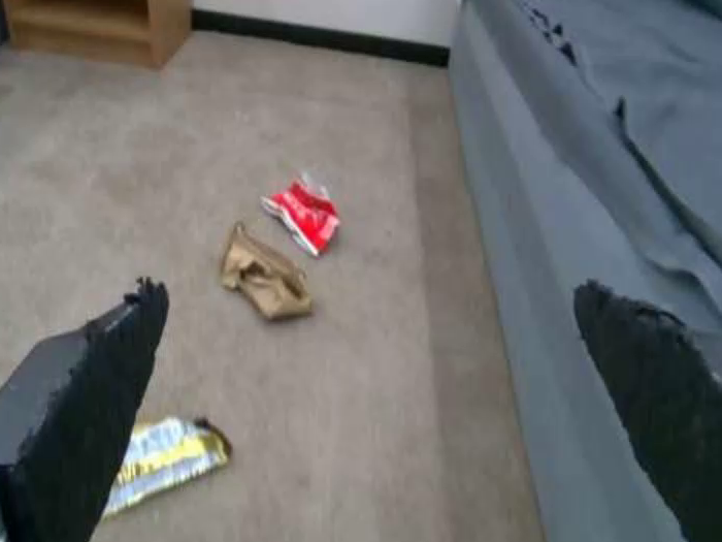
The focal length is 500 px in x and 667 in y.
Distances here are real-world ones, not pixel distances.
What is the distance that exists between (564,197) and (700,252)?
188 mm

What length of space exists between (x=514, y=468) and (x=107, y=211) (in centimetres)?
74.5

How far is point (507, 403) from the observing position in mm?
709

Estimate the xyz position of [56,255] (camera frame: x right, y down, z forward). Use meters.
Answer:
(-0.490, -0.019, 0.782)

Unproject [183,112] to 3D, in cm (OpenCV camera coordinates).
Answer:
(-42.8, -28.6, 120.2)

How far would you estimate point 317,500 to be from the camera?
1.851 feet

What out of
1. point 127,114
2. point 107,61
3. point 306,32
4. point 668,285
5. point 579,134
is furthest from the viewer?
point 306,32

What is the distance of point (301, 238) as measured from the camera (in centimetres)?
88.4

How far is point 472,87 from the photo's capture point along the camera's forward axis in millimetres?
1073

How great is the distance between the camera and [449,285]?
0.879m

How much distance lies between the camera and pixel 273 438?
0.611m

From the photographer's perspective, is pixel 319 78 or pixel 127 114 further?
pixel 319 78

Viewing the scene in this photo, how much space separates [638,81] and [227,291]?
0.594 meters

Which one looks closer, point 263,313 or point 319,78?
point 263,313

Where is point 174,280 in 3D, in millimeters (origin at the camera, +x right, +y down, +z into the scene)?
(-295, 12, 783)

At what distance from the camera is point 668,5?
99.1cm

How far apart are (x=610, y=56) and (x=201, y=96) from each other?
3.107 ft

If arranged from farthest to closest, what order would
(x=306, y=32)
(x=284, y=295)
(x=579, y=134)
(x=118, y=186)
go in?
(x=306, y=32)
(x=118, y=186)
(x=284, y=295)
(x=579, y=134)

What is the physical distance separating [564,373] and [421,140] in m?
0.805

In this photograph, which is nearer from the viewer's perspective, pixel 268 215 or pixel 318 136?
pixel 268 215

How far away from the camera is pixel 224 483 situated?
560mm

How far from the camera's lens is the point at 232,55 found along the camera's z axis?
1507mm

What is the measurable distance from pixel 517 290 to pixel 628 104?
0.718 feet
